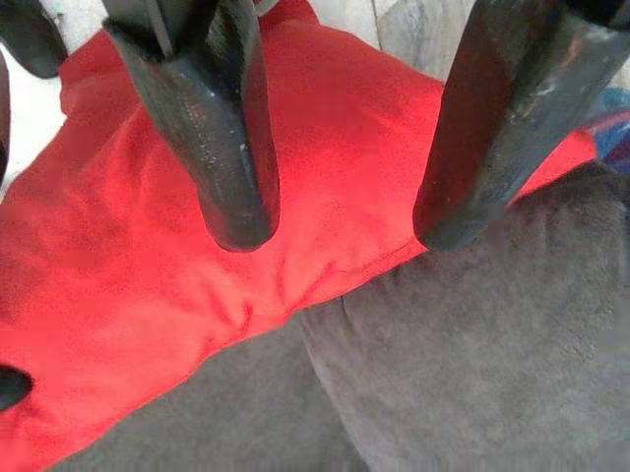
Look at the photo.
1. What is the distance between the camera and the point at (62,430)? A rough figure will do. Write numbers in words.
one hundred ninety-four millimetres
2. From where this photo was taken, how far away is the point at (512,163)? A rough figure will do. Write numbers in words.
sixty-three millimetres
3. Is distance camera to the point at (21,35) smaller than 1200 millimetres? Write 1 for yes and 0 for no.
1
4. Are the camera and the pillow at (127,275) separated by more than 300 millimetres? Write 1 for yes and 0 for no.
0
